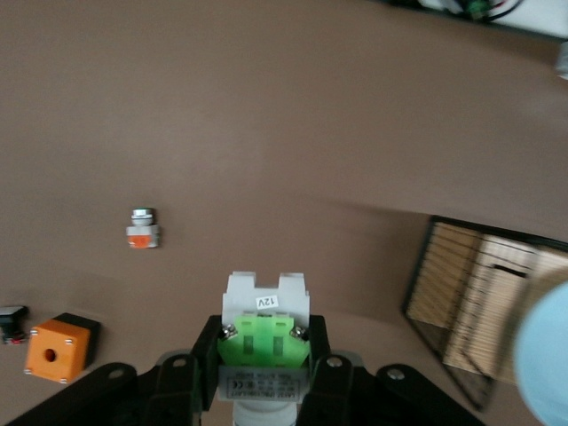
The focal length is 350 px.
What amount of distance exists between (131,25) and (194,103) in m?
0.158

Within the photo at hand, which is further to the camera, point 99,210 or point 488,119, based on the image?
point 99,210

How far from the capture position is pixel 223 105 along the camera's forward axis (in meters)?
0.531

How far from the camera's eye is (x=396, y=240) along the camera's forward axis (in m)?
0.524

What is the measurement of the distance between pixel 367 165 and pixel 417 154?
75mm

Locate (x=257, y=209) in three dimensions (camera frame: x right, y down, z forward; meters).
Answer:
(-0.045, -0.011, 0.539)

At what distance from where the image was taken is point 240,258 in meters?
0.548

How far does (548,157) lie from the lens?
0.495 metres

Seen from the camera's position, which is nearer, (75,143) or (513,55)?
(513,55)

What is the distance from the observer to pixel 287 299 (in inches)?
6.01

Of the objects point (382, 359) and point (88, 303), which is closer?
point (382, 359)

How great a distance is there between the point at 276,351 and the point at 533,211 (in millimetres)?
520

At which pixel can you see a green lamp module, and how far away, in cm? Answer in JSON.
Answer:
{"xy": [264, 333], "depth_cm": 14.1}

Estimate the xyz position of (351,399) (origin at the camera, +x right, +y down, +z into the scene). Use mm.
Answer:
(19, 54, 100)

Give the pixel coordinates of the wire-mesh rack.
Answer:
(478,310)

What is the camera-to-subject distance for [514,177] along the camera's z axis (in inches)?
19.73

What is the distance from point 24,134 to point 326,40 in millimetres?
511

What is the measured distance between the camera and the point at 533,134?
19.46 inches

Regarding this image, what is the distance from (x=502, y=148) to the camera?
50.0cm
